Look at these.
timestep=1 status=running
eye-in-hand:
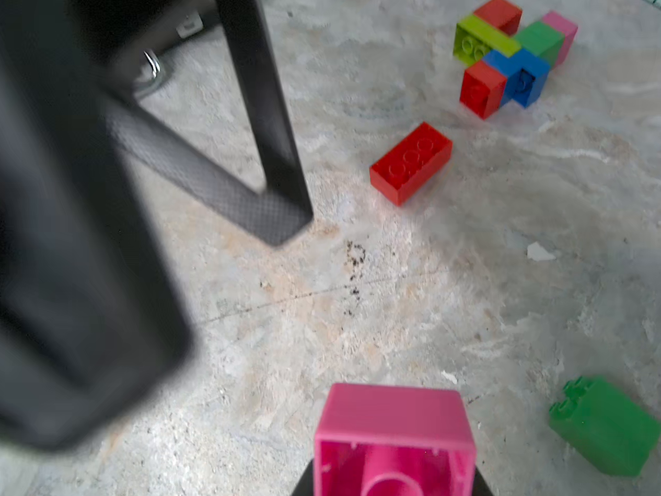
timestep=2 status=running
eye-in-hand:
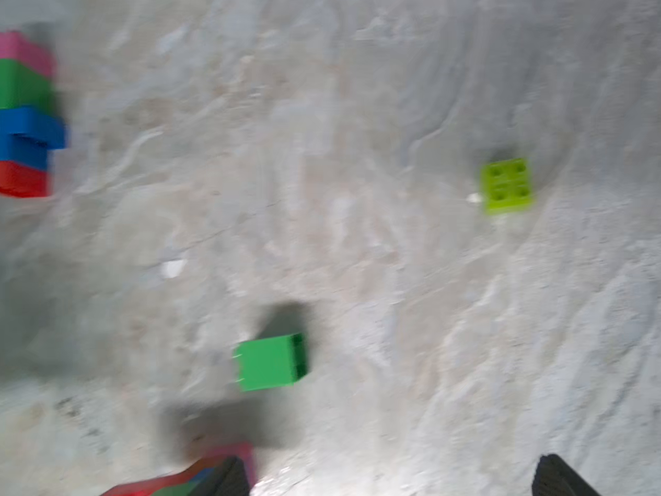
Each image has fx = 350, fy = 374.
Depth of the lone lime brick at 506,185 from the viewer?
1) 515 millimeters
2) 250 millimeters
2) 250 millimeters
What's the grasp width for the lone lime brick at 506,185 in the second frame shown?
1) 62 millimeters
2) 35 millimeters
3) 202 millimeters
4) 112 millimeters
2) 35 millimeters
